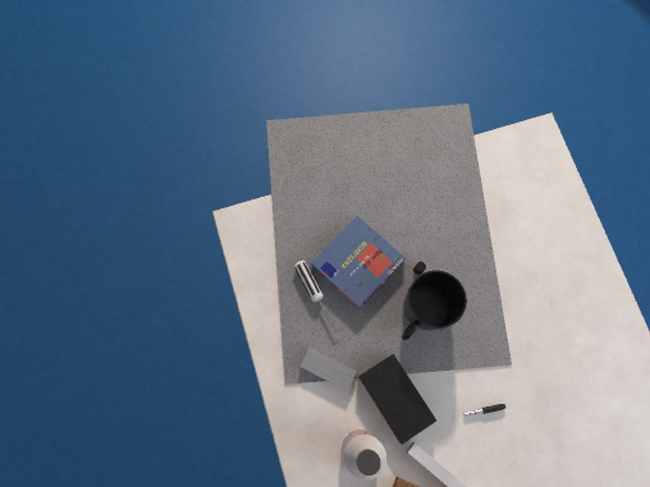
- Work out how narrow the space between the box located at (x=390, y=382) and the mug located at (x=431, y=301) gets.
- about 2.6 cm
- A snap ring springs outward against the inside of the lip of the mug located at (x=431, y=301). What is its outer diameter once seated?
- about 7.9 cm
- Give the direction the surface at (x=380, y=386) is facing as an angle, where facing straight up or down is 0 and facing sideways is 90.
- about 0°
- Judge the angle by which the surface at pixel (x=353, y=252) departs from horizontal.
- about 0°
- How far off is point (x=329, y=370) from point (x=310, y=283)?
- about 13.8 cm
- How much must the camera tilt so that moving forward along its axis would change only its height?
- about 14°
